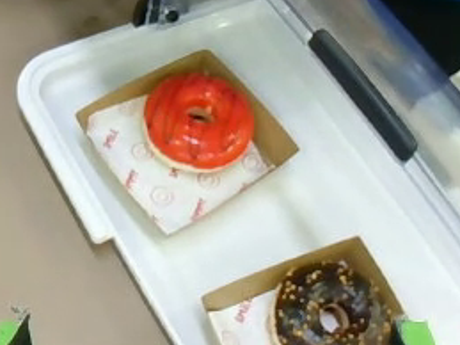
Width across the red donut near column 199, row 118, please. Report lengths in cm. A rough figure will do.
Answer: 9
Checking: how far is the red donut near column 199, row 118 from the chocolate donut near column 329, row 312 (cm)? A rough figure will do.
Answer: 19
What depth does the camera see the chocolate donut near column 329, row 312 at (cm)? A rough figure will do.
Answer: 46
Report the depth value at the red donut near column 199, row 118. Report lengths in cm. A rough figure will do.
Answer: 53
